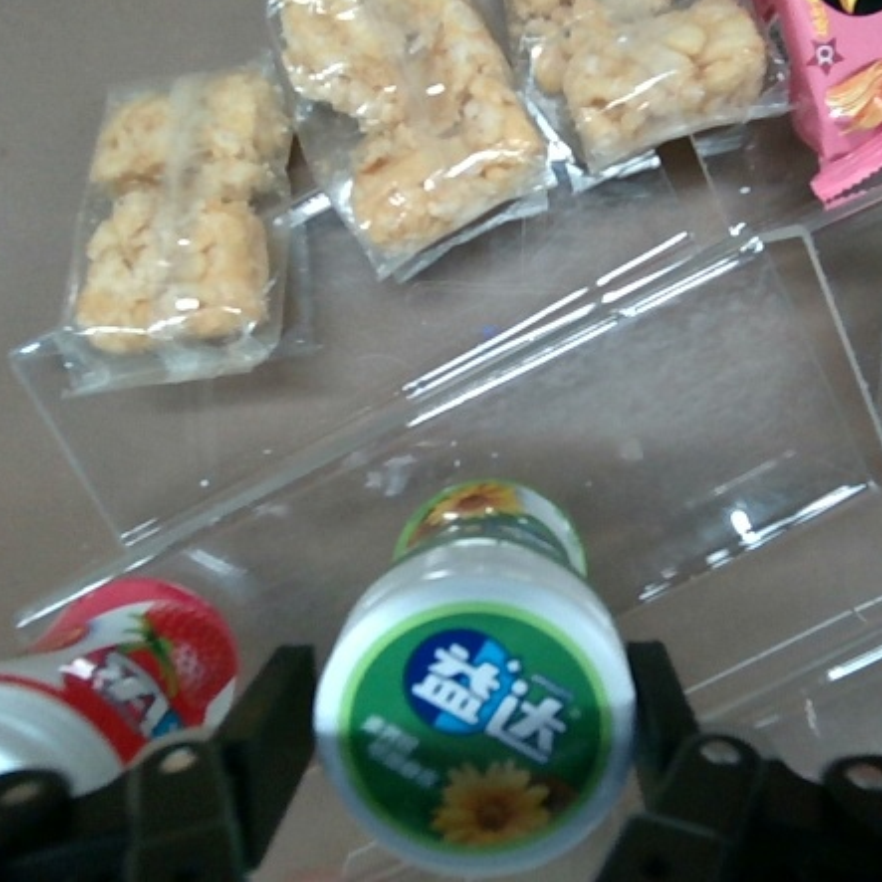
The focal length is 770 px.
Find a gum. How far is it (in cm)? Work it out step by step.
Pixel: (478, 725)
Edges: (375, 838), (585, 581)
Apparent size = sqrt((585 - 375)**2 + (838 - 581)**2) = 332 px
Physical size ~ 5.7 cm
Distance from the camera = focal length * physical size / apparent size = 770 * 5.7 / 332 = 13.2 cm
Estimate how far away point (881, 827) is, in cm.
8.8
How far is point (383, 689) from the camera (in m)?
0.127
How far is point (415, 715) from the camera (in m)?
0.128
